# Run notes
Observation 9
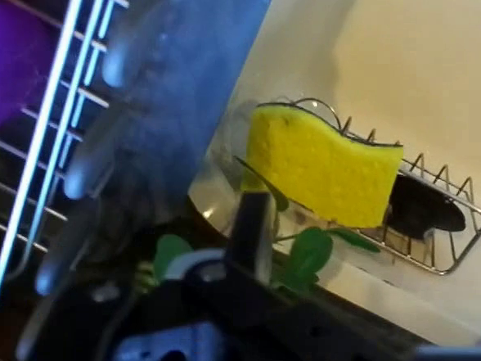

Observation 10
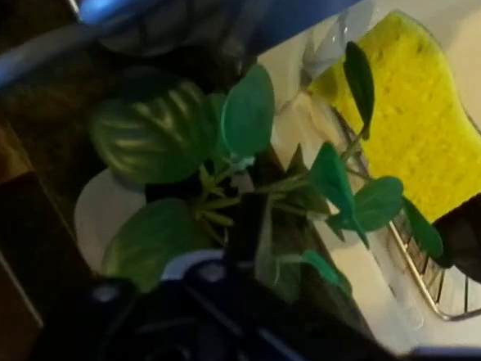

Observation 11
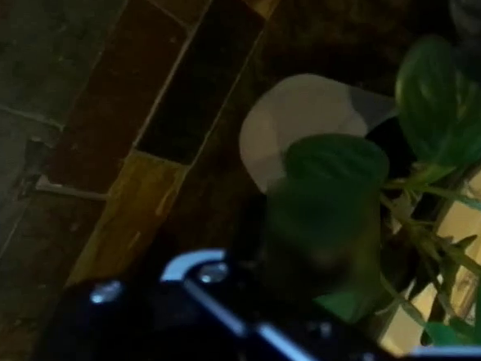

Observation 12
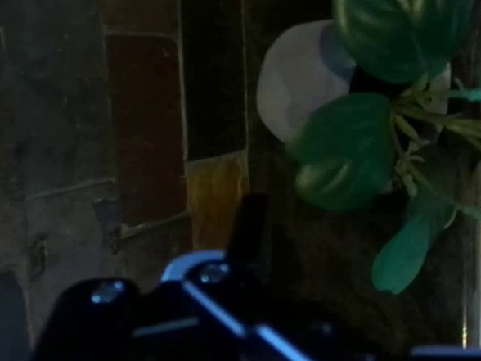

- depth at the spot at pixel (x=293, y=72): 262 mm.
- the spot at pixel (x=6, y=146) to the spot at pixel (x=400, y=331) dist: 220 mm.
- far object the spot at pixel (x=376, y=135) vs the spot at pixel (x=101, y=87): The spot at pixel (x=101, y=87).
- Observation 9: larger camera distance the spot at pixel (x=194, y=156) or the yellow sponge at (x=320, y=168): The yellow sponge at (x=320, y=168).
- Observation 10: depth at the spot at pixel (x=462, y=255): 388 mm.
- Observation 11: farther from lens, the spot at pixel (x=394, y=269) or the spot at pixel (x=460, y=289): The spot at pixel (x=394, y=269).
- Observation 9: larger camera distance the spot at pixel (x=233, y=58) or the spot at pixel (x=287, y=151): The spot at pixel (x=287, y=151).
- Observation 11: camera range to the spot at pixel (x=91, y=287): 113 mm.
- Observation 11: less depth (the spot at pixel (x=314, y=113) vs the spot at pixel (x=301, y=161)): The spot at pixel (x=301, y=161).
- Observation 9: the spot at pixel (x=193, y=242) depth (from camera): 442 mm.
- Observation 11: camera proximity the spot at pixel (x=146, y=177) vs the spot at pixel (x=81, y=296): The spot at pixel (x=81, y=296).
